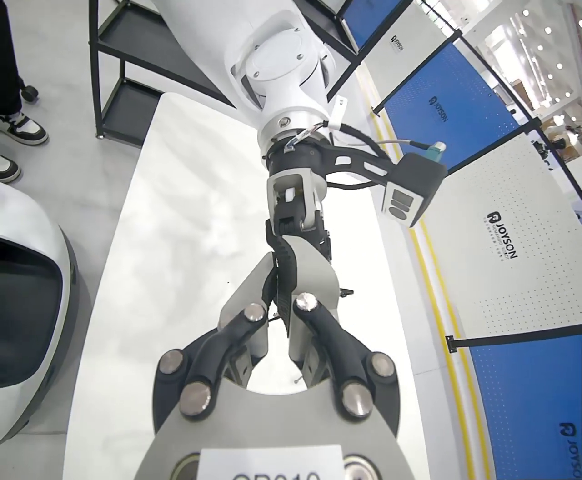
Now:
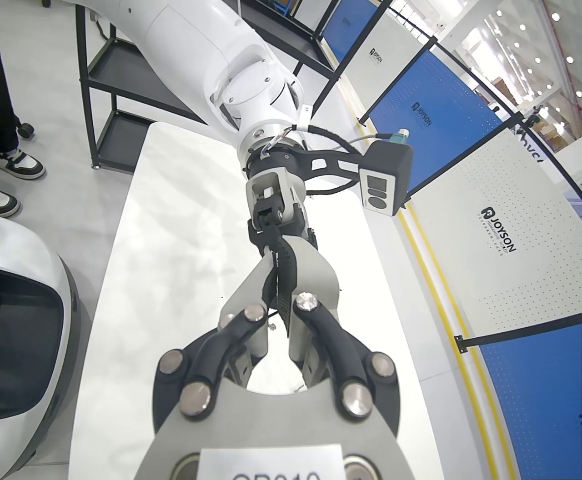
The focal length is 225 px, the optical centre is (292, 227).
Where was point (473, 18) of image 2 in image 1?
[498, 15]
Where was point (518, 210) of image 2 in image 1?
[524, 217]
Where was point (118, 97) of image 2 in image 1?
[127, 64]
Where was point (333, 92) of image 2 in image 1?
[352, 76]
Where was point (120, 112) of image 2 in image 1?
[128, 80]
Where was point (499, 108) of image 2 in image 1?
[516, 111]
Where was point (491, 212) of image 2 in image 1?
[497, 217]
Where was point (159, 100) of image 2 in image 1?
[171, 70]
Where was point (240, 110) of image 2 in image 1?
[266, 88]
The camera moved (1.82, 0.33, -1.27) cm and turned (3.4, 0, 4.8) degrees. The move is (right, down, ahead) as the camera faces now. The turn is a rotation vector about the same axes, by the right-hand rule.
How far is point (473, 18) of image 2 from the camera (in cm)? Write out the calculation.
Match in image 1: (498, 15)
Lens distortion: too large to triangulate
Depth by eye ≈ 288.8 cm
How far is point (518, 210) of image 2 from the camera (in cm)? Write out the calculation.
Match in image 1: (524, 217)
Lens distortion: too large to triangulate
Depth by eye ≈ 115.2 cm
